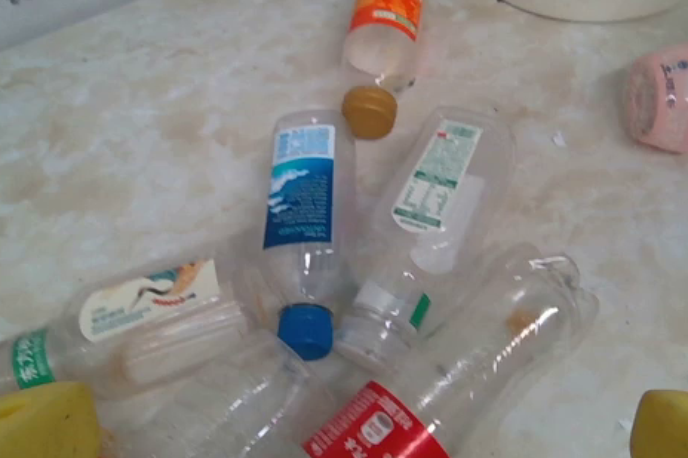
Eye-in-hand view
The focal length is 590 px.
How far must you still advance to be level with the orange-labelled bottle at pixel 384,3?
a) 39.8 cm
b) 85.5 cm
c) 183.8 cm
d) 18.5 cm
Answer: a) 39.8 cm
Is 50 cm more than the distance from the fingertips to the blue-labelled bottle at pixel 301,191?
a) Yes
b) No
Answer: a) Yes
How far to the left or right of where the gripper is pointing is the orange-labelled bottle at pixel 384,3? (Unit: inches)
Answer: Right 0.6 in.
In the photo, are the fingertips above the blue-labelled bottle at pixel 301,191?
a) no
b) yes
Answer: a) no
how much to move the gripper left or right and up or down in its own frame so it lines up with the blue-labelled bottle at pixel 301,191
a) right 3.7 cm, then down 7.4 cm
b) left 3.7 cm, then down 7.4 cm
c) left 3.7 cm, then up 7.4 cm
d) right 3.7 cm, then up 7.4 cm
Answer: b) left 3.7 cm, then down 7.4 cm
